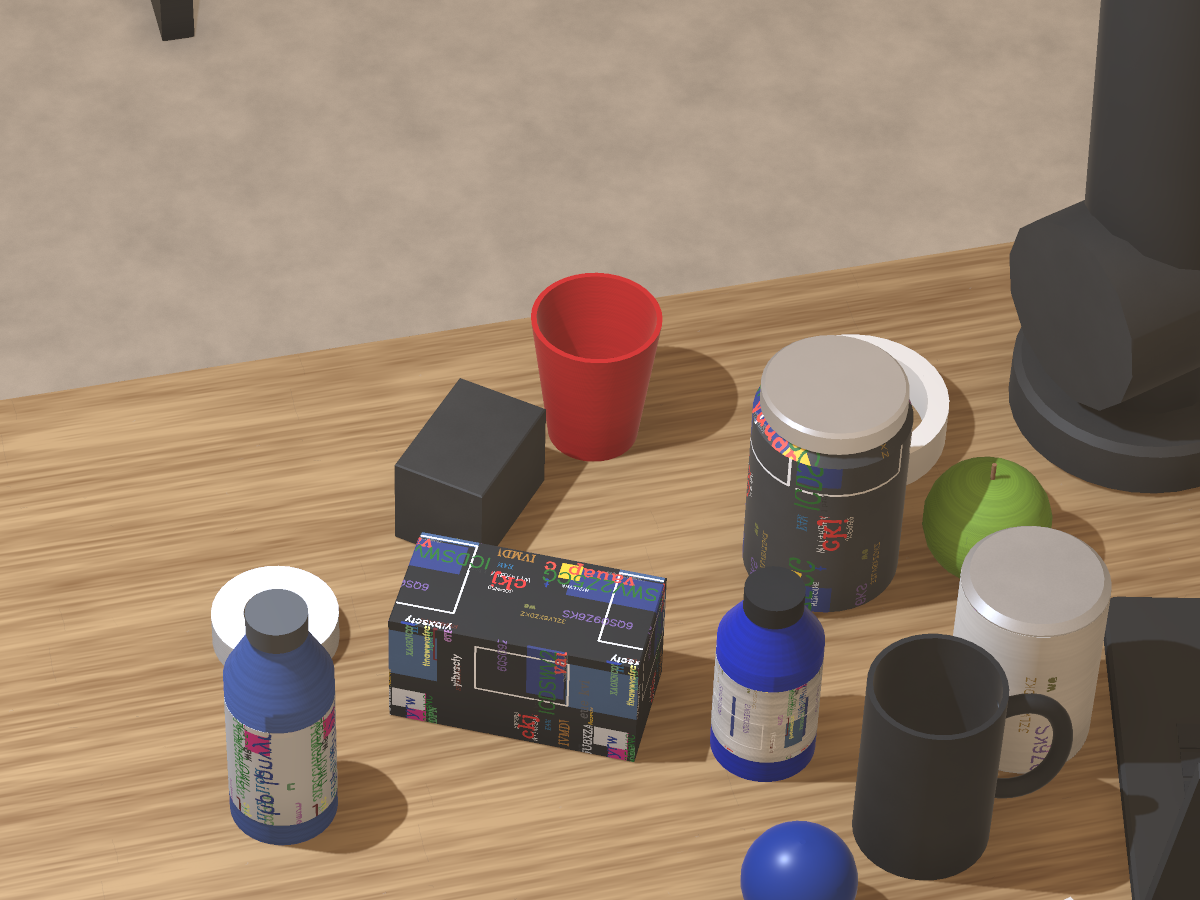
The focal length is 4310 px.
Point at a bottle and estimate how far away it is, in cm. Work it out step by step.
Location: (280, 724)
Edge pixels: (225, 718), (335, 715)
Apparent span = sqrt((335 - 225)^2 + (718 - 715)^2) = 110 px
Physical span: about 5.3 cm
Depth = focal length * physical span / apparent span = 4310 * 5.3 / 110 = 207.7 cm
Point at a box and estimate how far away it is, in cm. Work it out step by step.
Location: (526, 646)
Edge pixels: (389, 619), (661, 672)
Apparent span = sqrt((661 - 389)^2 + (672 - 619)^2) = 277 px
Physical span: about 14.5 cm
Depth = focal length * physical span / apparent span = 4310 * 14.5 / 277 = 225.6 cm
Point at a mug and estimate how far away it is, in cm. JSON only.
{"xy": [940, 755], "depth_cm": 204.9}
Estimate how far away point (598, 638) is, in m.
2.126
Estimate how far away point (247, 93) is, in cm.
397.4
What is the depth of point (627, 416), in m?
2.293
